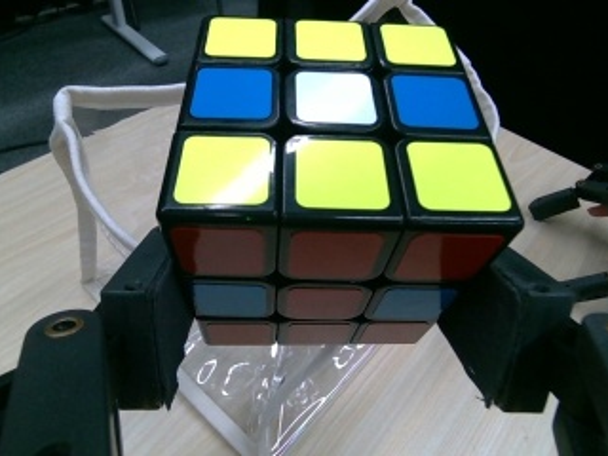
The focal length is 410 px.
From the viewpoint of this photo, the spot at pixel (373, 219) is 64 millimetres away.
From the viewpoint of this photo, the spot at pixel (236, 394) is 279 millimetres away.
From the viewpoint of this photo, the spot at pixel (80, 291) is 317 millimetres away.
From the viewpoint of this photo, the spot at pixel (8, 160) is 1288 millimetres away.
